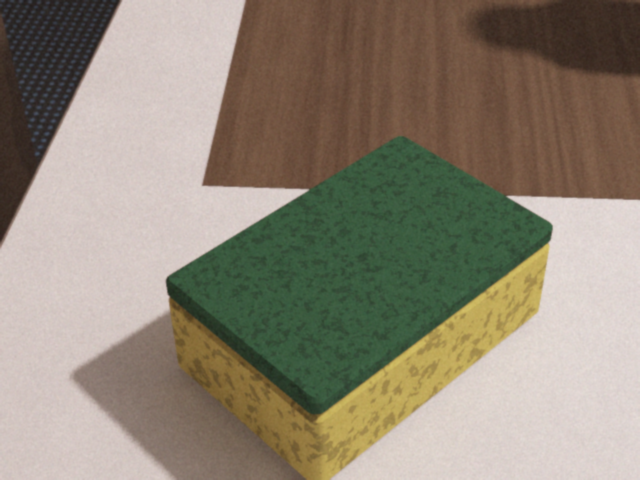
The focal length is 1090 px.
<question>the depth at the sponge near (357, 302)?</question>
<answer>Roughly 27.0 centimetres.</answer>
<question>How far off is the sponge near (357, 302) from point (218, 261)?</question>
<answer>Roughly 3.9 centimetres.</answer>
<question>distance from camera to point (218, 261)?</question>
<answer>Roughly 28.2 centimetres.</answer>
<question>Which of these two is further from the camera: point (454, 196), point (69, 12)?</question>
<answer>Point (69, 12).</answer>
<question>does point (59, 424) exceed 53 centimetres in distance from the camera</question>
<answer>No.</answer>
<question>What is the depth value of point (484, 170)?</question>
<answer>Roughly 36.3 centimetres.</answer>
